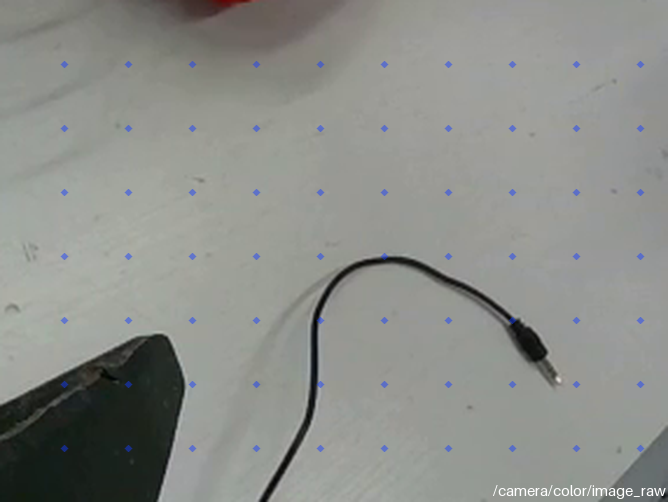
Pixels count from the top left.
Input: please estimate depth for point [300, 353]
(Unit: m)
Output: ~0.345 meters
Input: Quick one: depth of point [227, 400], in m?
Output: ~0.326 meters
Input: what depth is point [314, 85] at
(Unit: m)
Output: ~0.388 meters
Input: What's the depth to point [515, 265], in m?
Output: ~0.407 meters
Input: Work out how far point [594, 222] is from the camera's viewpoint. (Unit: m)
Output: ~0.439 meters
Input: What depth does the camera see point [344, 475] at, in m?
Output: ~0.337 meters
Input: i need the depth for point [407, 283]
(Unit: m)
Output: ~0.377 meters
